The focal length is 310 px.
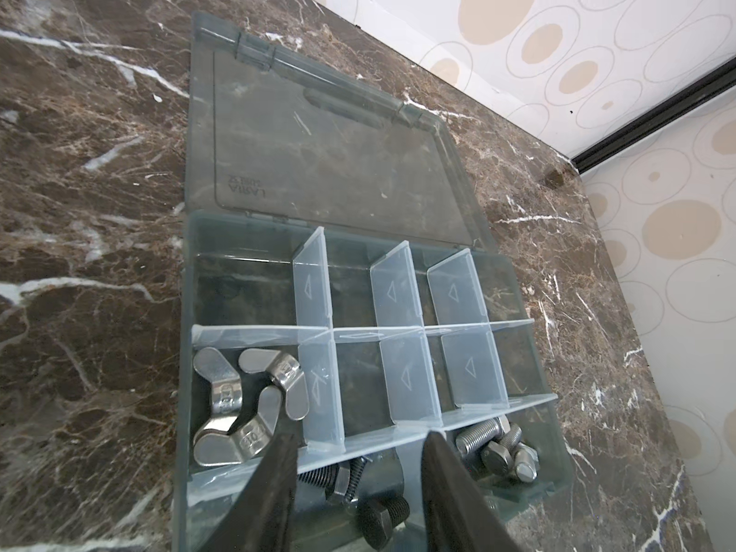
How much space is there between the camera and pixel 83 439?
152 millimetres

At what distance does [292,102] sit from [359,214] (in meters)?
0.121

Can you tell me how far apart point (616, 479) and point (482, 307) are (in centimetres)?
32.0

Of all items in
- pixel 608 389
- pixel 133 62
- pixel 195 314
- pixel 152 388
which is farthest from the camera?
pixel 608 389

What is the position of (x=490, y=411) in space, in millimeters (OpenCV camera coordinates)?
(92, 96, 239)

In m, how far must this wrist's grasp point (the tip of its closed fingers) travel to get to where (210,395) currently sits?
0.120

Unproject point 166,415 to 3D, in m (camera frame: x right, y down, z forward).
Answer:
(-0.116, 0.075, 0.174)

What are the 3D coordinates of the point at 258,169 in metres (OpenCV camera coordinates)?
(-0.092, -0.083, 0.256)

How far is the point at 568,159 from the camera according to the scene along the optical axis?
0.677 metres

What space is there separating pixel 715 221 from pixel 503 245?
0.445m

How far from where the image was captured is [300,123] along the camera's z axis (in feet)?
0.976

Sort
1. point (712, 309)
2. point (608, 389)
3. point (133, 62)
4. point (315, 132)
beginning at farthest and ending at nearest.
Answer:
point (712, 309) > point (608, 389) > point (315, 132) > point (133, 62)

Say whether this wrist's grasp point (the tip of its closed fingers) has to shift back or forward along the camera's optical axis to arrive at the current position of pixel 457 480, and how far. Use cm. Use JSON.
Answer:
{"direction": "back", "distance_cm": 2.0}

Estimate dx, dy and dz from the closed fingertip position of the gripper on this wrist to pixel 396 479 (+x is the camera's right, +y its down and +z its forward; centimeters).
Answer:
(2.4, 9.0, 13.7)

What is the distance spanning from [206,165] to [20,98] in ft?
0.345

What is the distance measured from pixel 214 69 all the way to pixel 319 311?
0.225 m

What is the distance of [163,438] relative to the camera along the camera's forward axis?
170 mm

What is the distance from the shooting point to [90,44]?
21.5cm

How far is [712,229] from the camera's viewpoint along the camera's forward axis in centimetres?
55.8

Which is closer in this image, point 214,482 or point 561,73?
point 214,482

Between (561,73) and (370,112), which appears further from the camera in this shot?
(561,73)

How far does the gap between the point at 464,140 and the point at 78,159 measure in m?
0.441

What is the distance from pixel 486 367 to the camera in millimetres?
259

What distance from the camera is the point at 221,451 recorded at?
16.9 centimetres

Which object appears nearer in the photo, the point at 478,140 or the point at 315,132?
the point at 315,132

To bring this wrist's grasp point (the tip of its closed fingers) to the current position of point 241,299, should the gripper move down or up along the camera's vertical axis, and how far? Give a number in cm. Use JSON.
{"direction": "up", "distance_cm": 3.6}

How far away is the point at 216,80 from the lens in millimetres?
262
